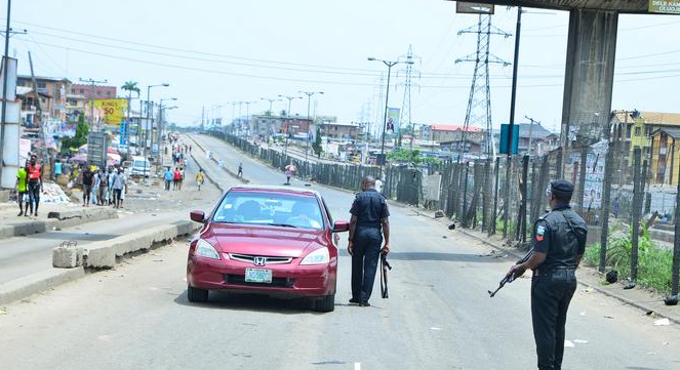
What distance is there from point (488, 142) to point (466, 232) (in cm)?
2700

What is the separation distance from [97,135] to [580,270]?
47098mm

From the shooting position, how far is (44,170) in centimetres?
6000

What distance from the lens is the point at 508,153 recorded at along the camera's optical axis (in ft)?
100

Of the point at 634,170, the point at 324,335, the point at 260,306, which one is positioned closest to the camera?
the point at 324,335

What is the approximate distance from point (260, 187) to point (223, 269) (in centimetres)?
262

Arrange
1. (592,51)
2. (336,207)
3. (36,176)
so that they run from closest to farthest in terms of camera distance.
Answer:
(592,51) → (36,176) → (336,207)

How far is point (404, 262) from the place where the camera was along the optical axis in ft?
71.0

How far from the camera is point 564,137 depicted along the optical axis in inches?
891

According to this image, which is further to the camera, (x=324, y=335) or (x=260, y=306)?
(x=260, y=306)

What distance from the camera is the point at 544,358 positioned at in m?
7.99

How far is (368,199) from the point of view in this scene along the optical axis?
43.7 feet

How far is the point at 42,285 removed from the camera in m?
12.3

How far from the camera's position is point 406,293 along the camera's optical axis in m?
15.3

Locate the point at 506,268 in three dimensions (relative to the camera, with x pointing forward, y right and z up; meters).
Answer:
(21.77, 3.72, -1.86)

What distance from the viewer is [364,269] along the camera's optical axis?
43.4 feet

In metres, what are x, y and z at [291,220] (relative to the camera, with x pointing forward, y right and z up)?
(13.30, -0.66, -0.49)

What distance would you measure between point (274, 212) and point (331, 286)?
1758 mm

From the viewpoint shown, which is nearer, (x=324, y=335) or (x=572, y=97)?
(x=324, y=335)

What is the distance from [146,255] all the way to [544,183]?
9.76 meters

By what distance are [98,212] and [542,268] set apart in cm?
2788

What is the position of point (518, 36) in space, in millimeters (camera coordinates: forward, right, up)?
(35793, 6570, 5475)

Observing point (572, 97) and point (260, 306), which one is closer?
point (260, 306)
